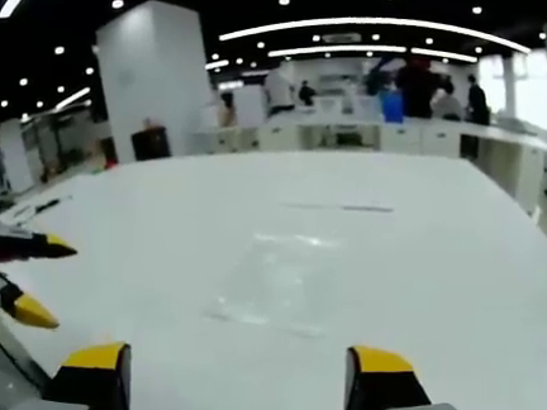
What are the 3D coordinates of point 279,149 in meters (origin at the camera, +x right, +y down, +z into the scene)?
(0.058, -0.501, 2.420)

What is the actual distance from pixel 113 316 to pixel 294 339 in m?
0.264

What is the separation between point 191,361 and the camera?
0.855 feet

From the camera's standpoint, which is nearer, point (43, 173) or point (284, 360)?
point (284, 360)

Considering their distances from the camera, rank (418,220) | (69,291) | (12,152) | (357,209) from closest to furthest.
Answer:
(69,291) → (418,220) → (357,209) → (12,152)

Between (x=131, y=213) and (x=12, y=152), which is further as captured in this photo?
(x=12, y=152)

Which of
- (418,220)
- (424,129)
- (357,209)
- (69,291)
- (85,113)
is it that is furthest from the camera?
(85,113)

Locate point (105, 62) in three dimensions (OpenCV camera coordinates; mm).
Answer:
(-1701, -1559, 2139)

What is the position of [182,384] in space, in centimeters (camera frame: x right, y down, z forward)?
(-9.1, 19.3, 23.0)

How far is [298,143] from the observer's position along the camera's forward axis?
239.7cm

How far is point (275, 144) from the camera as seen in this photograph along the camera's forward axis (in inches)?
94.59

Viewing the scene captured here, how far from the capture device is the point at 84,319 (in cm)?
30.8

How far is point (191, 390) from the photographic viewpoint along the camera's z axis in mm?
223

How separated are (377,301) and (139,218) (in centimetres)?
61.1

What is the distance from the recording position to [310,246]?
0.484 metres

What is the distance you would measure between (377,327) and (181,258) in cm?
35.4

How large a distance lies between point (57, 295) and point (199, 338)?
0.309 meters

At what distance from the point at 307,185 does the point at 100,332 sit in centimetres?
65.5

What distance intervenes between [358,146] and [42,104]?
566.7 centimetres

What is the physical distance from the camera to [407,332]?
0.278 metres

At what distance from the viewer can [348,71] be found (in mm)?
4941

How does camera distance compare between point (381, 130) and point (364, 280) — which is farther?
point (381, 130)

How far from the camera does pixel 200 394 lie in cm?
21.9
